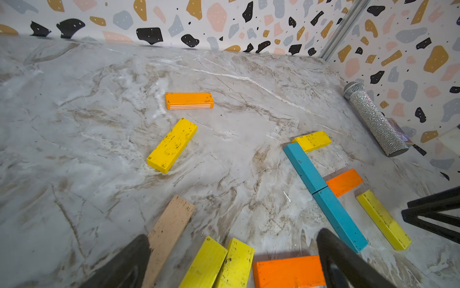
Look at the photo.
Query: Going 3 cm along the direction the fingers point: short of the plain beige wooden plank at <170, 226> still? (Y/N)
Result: Y
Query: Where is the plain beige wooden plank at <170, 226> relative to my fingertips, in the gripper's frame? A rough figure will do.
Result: 6 cm left, 7 cm down, 6 cm forward
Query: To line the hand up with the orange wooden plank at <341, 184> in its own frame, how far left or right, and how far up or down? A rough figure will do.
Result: 20 cm right, 9 cm down
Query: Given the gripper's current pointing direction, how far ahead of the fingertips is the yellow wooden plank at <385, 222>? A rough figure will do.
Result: 12 cm
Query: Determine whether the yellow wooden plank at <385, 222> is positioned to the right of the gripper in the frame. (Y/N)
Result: Y
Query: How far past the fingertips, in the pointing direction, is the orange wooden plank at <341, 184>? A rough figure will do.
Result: 17 cm
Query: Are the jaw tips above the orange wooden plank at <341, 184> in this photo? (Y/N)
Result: N
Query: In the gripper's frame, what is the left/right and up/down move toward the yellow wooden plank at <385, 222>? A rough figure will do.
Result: 26 cm right, 13 cm down
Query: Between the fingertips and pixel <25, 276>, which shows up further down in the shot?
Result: pixel <25, 276>
